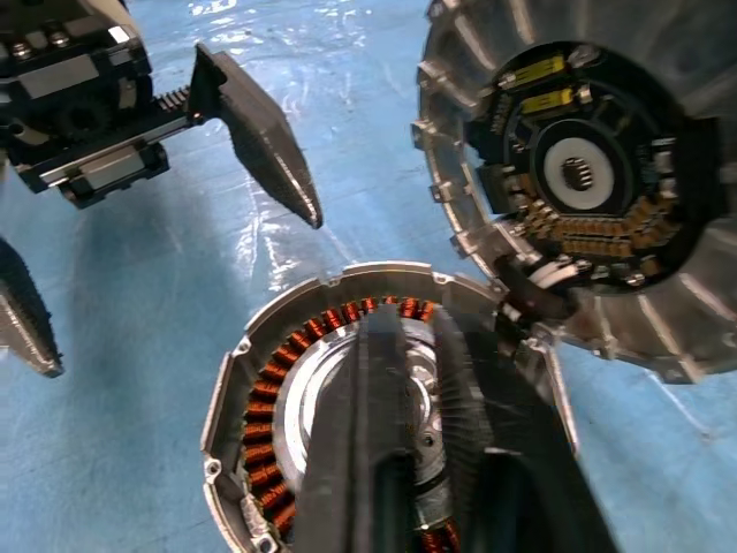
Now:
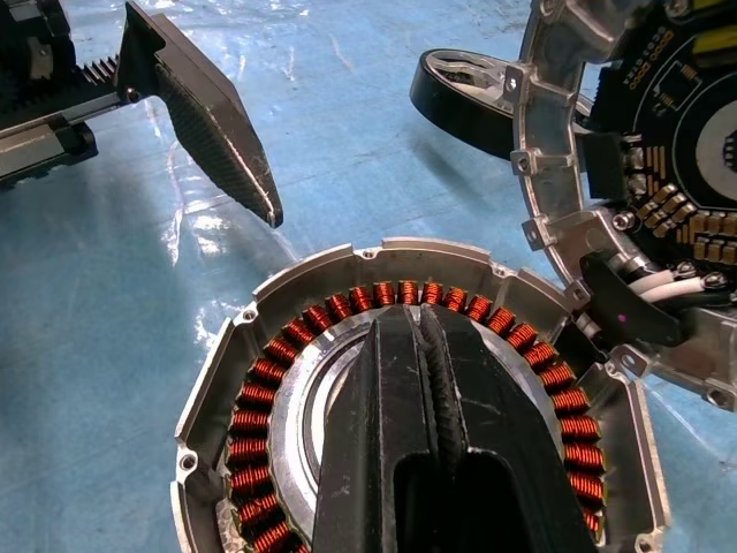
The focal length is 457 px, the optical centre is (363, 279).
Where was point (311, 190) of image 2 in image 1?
[363, 202]
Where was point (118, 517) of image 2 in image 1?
hidden
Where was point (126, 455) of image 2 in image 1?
hidden
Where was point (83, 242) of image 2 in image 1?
[182, 244]
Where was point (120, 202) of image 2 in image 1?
[209, 211]
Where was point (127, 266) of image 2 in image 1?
[216, 263]
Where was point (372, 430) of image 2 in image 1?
on the gripper
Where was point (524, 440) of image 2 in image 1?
on the gripper
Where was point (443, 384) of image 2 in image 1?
on the gripper
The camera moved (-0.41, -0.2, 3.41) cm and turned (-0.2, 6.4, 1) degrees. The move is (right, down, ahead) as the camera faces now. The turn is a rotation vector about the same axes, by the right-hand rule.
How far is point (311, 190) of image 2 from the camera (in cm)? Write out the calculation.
Match in image 1: (363, 202)
Lens distortion: small
Without the rotation = (363, 202) rotated by (0.2, -6.4, -1) degrees = (310, 200)
Disparity in y = 200 - 190 = 10 px
Pixels from centre = 200 - 279 = -79 px
Depth = (focal length · move down - pixels from centre · move ahead) / disparity = (457 · (-0.2) - (-79) · 3.41) / 10 = (-91.4 - (-269.39)) / 10 = 177.99 / 10 = 17.8 cm
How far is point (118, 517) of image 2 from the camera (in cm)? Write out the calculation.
Match in image 1: hidden, so can't triangulate
Depth by eye ≈ 11.1 cm
